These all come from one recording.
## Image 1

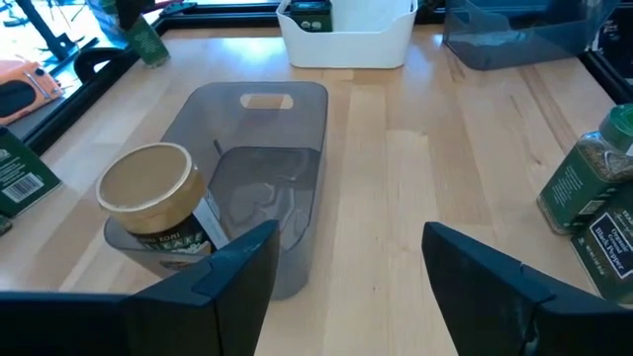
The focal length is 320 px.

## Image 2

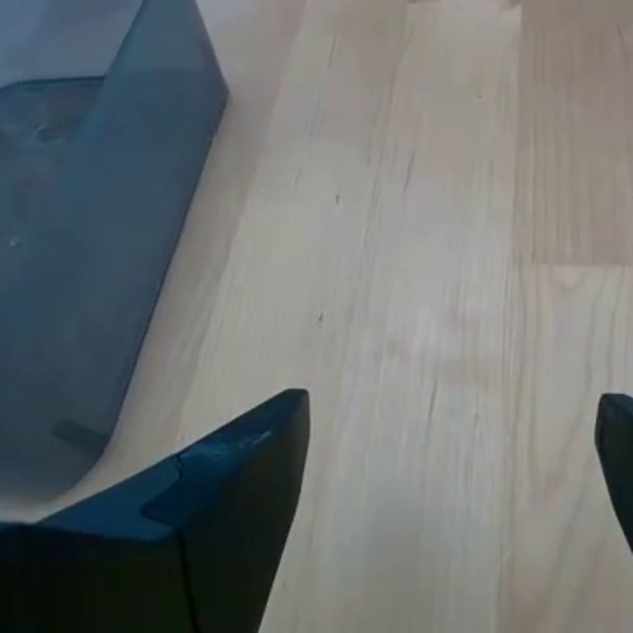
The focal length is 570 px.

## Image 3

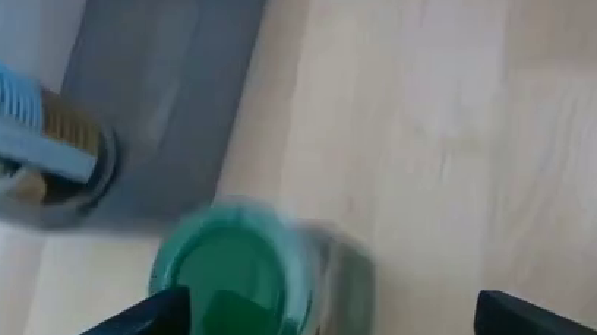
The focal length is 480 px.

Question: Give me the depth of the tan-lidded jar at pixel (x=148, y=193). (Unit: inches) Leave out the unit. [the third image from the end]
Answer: 8.2

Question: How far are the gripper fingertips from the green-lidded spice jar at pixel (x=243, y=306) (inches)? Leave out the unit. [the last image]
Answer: 0.8

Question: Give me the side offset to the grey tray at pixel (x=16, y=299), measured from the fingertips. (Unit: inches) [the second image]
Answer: 3.8 to the left

